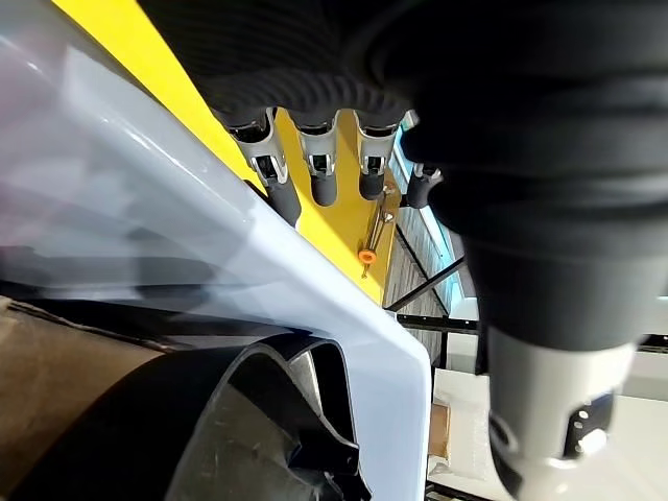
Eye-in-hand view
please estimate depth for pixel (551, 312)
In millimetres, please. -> Estimated at 61 mm.
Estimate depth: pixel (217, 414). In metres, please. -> 0.117 m.
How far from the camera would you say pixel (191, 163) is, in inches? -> The depth is 2.9 in.
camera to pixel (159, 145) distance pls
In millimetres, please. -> Pixel (159, 145) sits about 67 mm away.
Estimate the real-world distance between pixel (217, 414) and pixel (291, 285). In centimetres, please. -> Best guess: 5.3 cm.
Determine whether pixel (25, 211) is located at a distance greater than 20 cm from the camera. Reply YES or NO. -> NO
